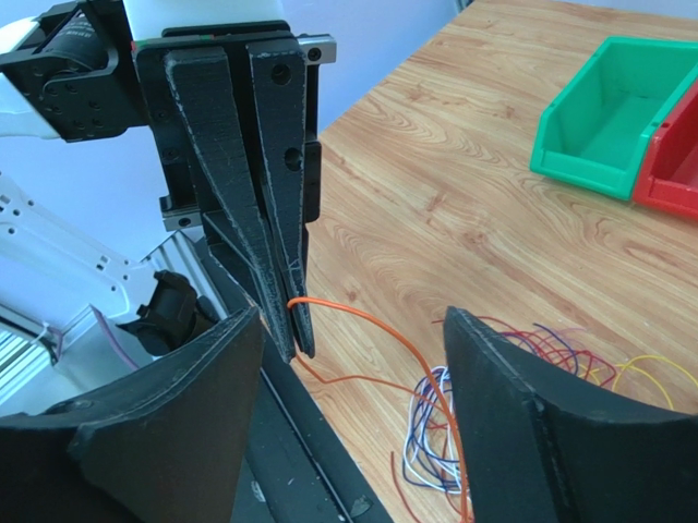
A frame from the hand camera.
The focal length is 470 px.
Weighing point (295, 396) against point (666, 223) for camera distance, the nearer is point (666, 223).
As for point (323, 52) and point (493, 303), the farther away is point (493, 303).
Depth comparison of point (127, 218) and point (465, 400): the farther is point (127, 218).
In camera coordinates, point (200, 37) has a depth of 173 mm.
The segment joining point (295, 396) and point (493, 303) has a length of 258 mm.
